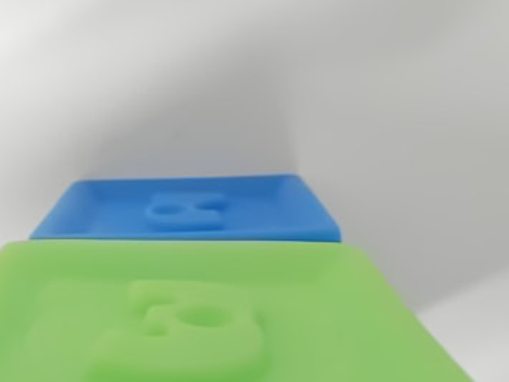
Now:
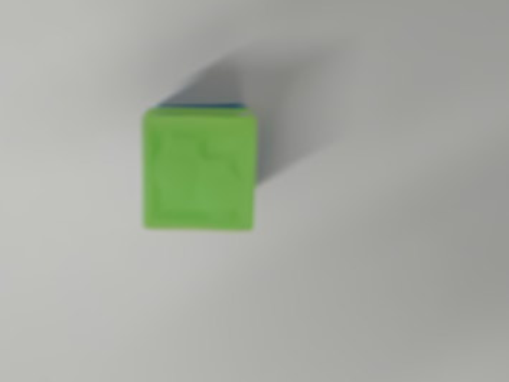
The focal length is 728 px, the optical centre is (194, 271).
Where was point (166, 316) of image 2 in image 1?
out of view
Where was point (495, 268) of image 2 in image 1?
out of view
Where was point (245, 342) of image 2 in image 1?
out of view
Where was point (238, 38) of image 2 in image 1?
[286, 5]
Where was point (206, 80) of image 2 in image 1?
[200, 118]
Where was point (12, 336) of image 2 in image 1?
out of view
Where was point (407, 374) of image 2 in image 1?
out of view
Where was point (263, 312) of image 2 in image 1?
out of view
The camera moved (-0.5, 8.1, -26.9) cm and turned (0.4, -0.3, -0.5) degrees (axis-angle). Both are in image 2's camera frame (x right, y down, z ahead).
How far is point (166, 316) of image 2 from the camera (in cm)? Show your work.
Match in image 1: out of view, so can't triangulate
Depth by eye ≈ 48.0 cm
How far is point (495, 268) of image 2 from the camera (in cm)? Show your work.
Match in image 1: out of view, so can't triangulate
Depth by eye ≈ 46.7 cm
